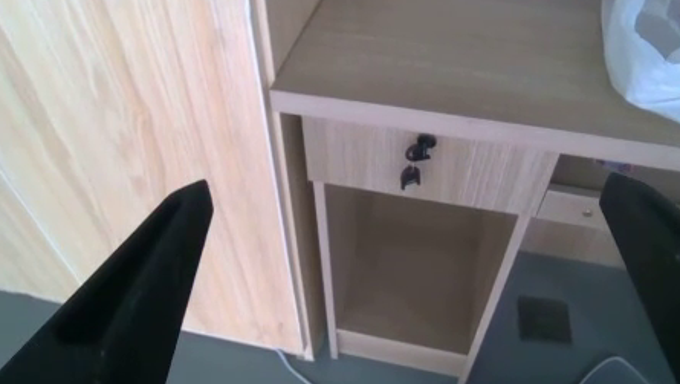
please estimate depth for point column 252, row 92
In inches, please. 21.7 inches.
please estimate depth for point column 23, row 173
In inches, please. 30.7 inches.
please estimate depth for point column 627, row 360
In inches, please. 39.6 inches.
please estimate depth for point column 25, row 34
In inches, please. 22.6 inches.
please estimate depth for point column 581, row 317
In inches, please. 42.3 inches.
please estimate depth for point column 408, row 354
In inches, please. 38.8 inches.
Depth reading at point column 647, row 133 (inches)? 19.2 inches.
